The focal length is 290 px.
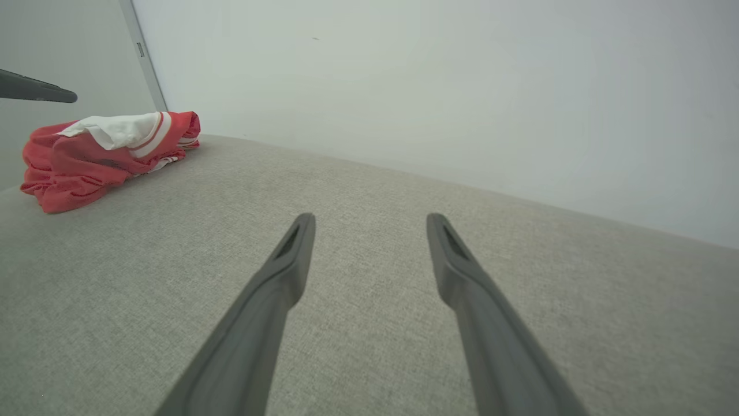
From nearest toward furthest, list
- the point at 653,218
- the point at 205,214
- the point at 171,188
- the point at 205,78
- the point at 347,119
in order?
1. the point at 205,214
2. the point at 171,188
3. the point at 653,218
4. the point at 347,119
5. the point at 205,78

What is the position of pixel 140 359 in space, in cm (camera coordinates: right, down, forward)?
(-13.2, 9.0, 15.6)

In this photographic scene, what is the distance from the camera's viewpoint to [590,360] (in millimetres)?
152

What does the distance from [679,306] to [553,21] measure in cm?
35.8

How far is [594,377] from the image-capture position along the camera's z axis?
0.14m

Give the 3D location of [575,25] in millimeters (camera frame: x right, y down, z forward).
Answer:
(268, -231, 349)

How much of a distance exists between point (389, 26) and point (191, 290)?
466 mm

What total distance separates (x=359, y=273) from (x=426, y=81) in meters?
0.38

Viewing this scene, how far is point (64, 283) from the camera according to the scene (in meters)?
0.20

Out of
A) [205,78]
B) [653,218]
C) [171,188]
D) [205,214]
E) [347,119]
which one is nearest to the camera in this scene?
[205,214]

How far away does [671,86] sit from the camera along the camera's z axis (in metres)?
0.33

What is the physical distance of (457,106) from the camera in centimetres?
46.0

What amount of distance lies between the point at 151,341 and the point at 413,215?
21.9 centimetres

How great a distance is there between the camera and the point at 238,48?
0.62m

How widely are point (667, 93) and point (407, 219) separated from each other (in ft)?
1.25

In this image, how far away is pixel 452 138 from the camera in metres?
0.49

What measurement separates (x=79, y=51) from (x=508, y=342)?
102.8 centimetres

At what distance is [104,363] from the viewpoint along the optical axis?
0.15 meters

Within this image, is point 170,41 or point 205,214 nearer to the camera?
point 205,214

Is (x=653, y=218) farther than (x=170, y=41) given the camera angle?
No

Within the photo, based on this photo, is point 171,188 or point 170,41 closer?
point 171,188

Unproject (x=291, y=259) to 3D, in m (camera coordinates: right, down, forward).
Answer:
(-0.023, 0.016, 0.084)

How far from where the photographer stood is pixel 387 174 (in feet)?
1.22
